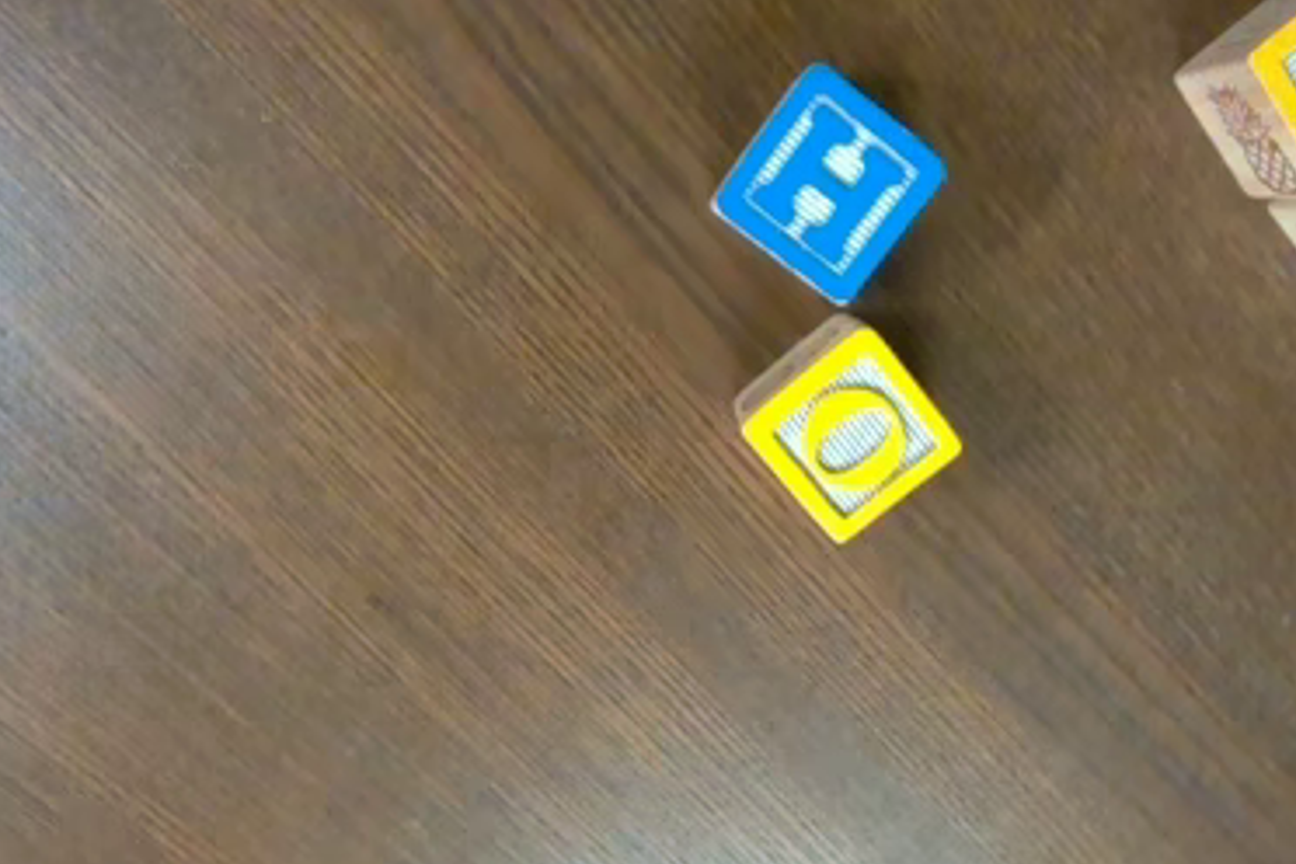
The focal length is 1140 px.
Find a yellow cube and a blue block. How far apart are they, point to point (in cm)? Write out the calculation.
Yellow cube: at (844, 426), depth ≈ 20.9 cm
Blue block: at (837, 179), depth ≈ 19.5 cm
Offset in the image plane ≈ 4.1 cm
Depth offset = 20.9 − 19.5 = 1.4 cm
Distance = √(offset in the image plane² + depth offset²) = √(4.1² + 1.4²) = 4.3 cm
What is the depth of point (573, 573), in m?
0.251
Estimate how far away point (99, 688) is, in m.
0.261
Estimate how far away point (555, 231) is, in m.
0.230
